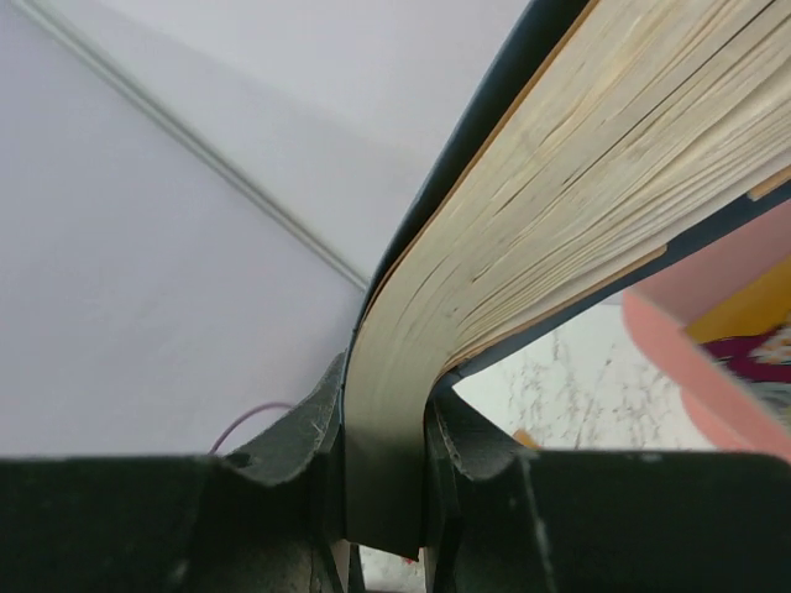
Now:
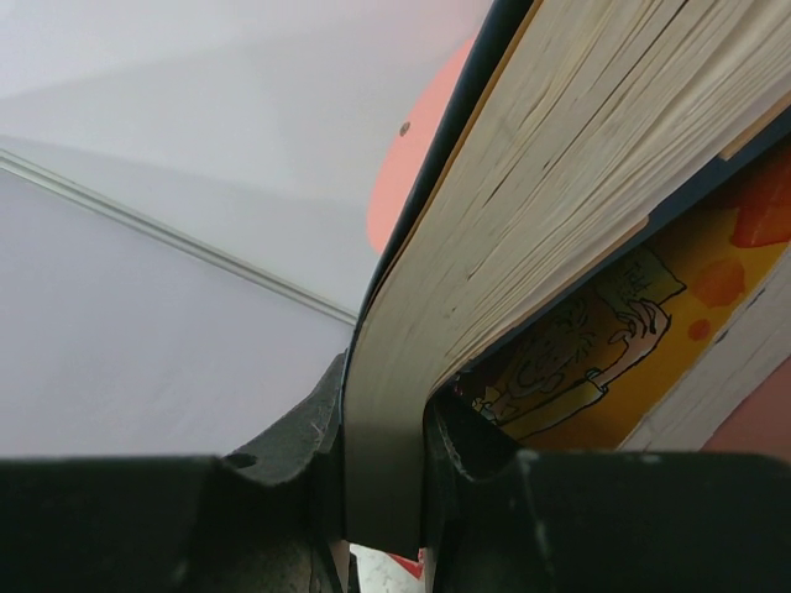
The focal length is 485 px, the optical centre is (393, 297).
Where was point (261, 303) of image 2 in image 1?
[275, 241]
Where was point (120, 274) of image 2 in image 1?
[135, 172]
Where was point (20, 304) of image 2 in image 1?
[17, 175]
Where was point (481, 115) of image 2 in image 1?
moved
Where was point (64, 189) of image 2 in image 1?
[94, 59]
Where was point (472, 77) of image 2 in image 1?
moved
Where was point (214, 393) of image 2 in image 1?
[206, 323]
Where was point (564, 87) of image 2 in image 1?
moved
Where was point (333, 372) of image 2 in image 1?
on the gripper
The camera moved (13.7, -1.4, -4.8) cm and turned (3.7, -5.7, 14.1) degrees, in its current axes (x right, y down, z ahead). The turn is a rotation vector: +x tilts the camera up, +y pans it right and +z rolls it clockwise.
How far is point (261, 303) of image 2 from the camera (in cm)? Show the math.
In image 1: (275, 241)
Lens distortion: small
With the camera's turn undone = (275, 241) rotated by (-3.7, 5.7, -14.1) degrees = (319, 297)
Shift in x = 319 - 261 = 58 px
Pixels from centre = 319 - 393 = -74 px
Depth = (focal length * move right - pixels from centre * move ahead) / shift = (485 * 13.7 - (-74) * (-4.8)) / 58 = (6644.5 - 355.2) / 58 = 6289.3 / 58 = 108.4 cm
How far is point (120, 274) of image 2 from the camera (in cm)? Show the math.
In image 1: (135, 172)
Lens distortion: small
With the camera's turn undone = (135, 172) rotated by (-3.7, 5.7, -14.1) degrees = (179, 266)
Shift in x = 179 - 120 = 59 px
Pixels from centre = 179 - 393 = -214 px
Depth = (focal length * move right - pixels from centre * move ahead) / shift = (485 * 13.7 - (-214) * (-4.8)) / 59 = (6644.5 - 1027.2) / 59 = 5617.3 / 59 = 95.2 cm
